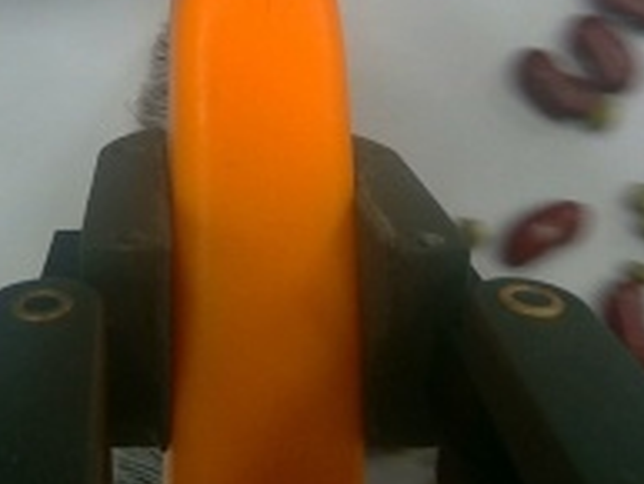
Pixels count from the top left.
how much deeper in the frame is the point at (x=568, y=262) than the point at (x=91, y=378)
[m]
I'd say 0.080 meters.

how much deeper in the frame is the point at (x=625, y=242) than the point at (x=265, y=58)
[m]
I'd say 0.066 meters.

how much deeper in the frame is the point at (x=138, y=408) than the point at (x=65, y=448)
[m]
I'd say 0.024 meters.

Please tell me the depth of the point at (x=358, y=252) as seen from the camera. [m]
I'd estimate 0.084 meters.

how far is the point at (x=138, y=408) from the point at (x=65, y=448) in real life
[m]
About 0.024 meters apart.

